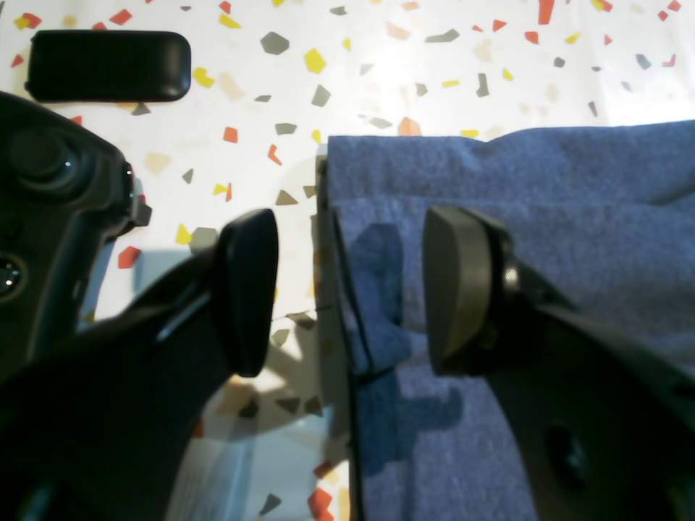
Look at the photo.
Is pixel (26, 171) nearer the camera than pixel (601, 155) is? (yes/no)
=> Yes.
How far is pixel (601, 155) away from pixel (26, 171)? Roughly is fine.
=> 234 millimetres.
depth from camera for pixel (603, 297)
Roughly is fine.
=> 160 millimetres.
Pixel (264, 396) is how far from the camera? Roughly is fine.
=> 164 millimetres.
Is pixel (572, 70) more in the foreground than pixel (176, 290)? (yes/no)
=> No.
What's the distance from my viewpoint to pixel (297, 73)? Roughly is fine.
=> 198 millimetres.
